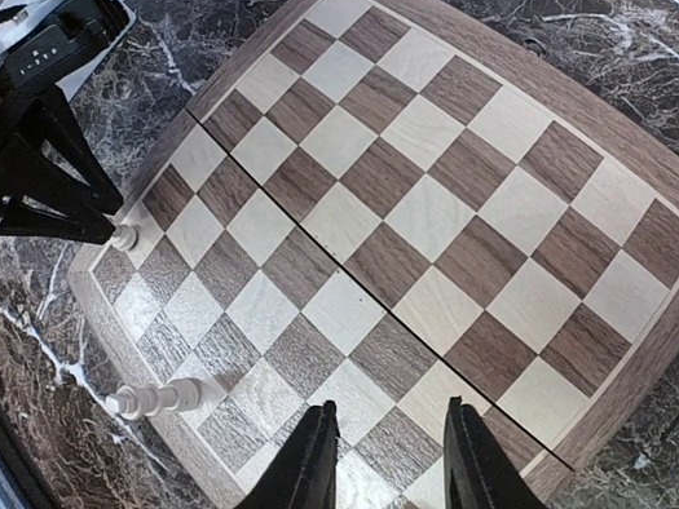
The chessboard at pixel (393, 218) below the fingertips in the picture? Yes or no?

No.

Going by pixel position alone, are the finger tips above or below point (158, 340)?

Below.

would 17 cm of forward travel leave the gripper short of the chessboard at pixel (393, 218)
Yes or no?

No.

